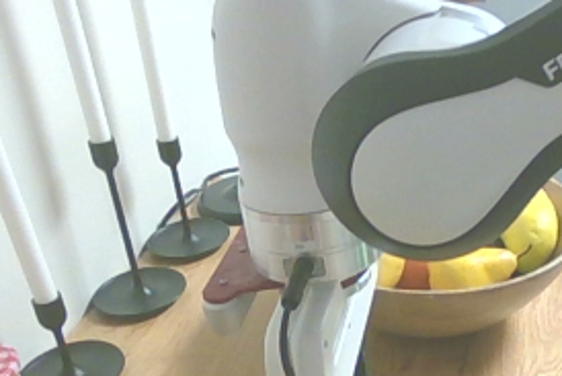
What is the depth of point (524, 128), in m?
0.342
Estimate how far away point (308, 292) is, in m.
0.477
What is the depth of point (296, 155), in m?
0.447
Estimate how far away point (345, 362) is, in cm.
50.7
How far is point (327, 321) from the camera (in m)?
0.462
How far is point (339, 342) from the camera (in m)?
0.493
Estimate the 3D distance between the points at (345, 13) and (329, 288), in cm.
15.8
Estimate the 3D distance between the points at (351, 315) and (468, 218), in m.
0.192
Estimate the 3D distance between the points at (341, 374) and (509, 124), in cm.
21.5
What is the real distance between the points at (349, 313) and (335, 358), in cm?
5.2
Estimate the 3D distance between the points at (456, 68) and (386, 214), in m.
0.069
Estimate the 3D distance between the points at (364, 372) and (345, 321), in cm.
10.5
